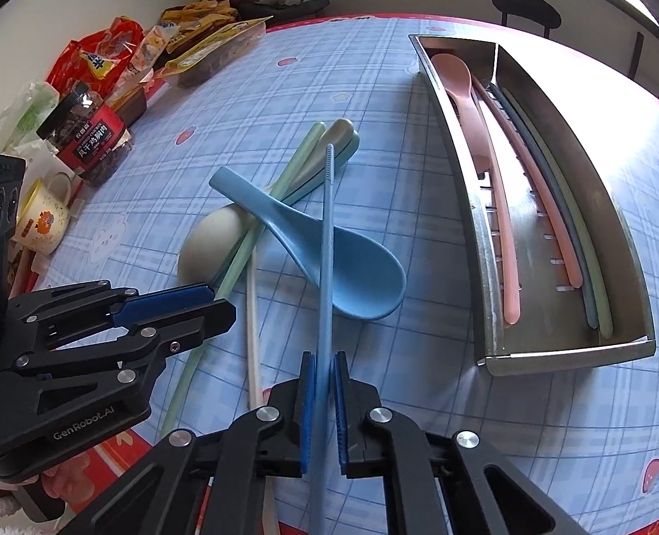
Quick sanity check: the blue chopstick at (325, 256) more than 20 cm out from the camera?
no
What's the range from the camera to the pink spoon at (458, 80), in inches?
7.4 in
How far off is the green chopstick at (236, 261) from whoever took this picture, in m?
0.151 m
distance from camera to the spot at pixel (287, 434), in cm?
7.0 cm
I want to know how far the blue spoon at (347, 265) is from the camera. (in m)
0.138 m
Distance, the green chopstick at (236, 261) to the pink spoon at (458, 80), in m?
0.229 m
